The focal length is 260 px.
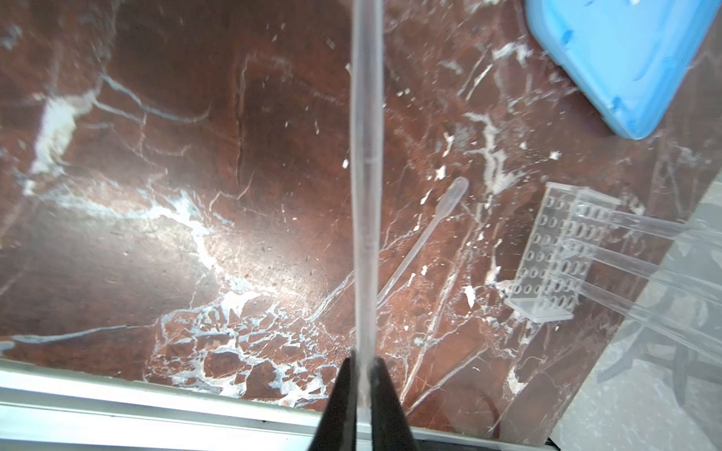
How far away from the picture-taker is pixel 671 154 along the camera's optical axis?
36.6 cm

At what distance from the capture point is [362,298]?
0.22m

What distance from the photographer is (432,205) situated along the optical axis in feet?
0.72

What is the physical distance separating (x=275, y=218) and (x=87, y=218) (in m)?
0.09

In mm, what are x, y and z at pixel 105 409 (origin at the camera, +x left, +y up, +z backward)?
(156, -105, -164)

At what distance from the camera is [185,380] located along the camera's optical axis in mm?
179

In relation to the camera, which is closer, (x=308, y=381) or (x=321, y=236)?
(x=321, y=236)

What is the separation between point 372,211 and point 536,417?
469 mm

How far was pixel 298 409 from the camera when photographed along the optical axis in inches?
8.86

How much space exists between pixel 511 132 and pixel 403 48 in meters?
0.13

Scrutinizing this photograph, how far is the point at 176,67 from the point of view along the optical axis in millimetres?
131

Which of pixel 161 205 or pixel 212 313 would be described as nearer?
pixel 161 205

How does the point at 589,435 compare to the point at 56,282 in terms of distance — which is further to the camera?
the point at 589,435

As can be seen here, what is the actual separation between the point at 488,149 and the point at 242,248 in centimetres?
21.0

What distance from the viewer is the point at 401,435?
61 millimetres

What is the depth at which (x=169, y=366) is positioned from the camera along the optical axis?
0.565 ft

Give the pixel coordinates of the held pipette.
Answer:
[367, 150]

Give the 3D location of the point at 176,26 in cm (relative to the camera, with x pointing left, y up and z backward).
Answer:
(8.9, 9.0, -12.7)
